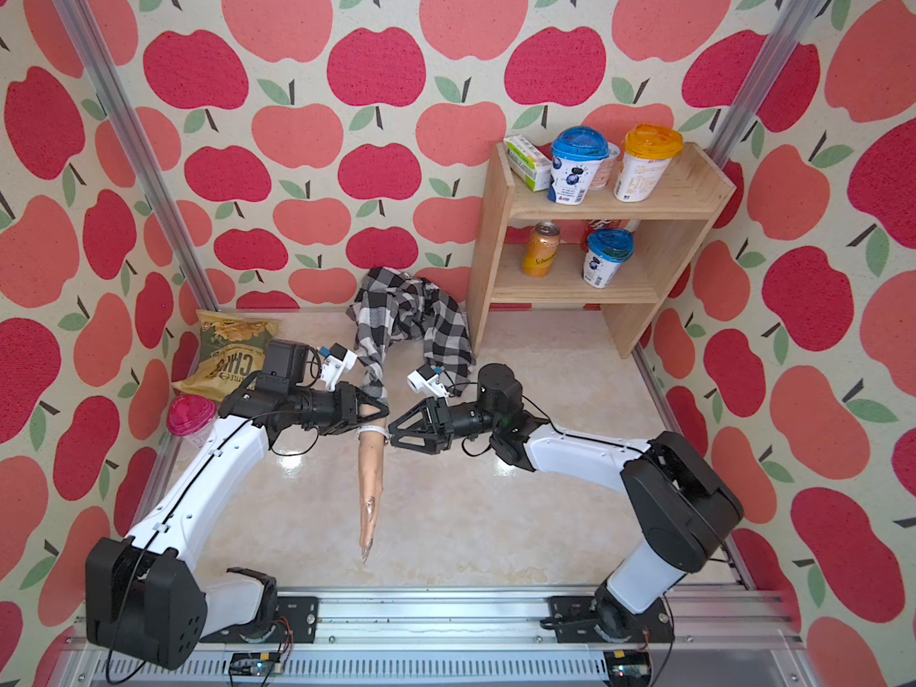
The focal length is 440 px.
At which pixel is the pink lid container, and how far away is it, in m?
(187, 413), 0.907 m
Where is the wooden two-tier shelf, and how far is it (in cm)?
(598, 250), 91.8 cm
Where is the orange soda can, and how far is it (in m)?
(540, 251), 0.942 m
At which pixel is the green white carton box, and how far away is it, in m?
(529, 163), 0.834 m
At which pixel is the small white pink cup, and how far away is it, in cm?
(600, 178), 83.4 cm
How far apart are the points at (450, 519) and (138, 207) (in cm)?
92.6
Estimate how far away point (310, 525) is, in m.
0.864
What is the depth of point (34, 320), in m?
0.657
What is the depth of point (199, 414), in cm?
89.2
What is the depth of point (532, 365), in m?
1.118
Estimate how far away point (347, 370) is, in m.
0.746
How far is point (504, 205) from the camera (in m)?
0.790
